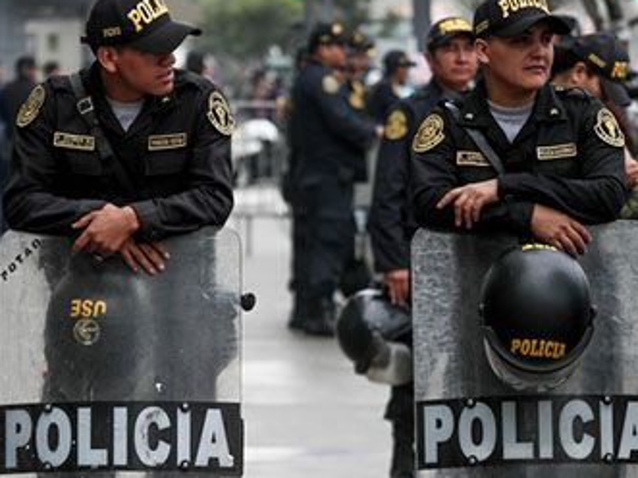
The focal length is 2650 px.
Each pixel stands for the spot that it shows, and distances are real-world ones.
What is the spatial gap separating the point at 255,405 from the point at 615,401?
25.6 feet

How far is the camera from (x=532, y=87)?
6.79 meters

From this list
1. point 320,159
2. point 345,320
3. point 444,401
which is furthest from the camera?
point 320,159

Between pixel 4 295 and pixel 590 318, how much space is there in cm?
144

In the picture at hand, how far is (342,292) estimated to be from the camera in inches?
659

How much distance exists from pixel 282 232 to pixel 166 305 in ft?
75.8

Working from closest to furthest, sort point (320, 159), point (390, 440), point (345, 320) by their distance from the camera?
point (345, 320) → point (390, 440) → point (320, 159)

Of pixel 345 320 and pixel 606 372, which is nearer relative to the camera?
pixel 606 372

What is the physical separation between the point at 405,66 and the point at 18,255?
11812 millimetres

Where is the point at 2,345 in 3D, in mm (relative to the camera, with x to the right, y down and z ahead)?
(-786, 266, 6592)

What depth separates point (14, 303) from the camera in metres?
6.58

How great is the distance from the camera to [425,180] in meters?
6.67

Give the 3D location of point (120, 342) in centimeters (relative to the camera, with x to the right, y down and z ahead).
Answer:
(-49, 26, 659)

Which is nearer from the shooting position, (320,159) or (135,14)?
(135,14)

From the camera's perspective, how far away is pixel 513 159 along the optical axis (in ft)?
22.3

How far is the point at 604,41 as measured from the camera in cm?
999

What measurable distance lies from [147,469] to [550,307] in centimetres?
112

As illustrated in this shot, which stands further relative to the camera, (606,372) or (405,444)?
(405,444)

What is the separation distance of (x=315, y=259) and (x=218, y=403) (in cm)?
1095

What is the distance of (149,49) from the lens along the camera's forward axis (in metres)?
6.69

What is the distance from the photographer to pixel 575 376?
6.53 m

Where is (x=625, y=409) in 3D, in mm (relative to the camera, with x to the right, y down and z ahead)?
(757, 422, 6561)

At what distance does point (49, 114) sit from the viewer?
687 centimetres
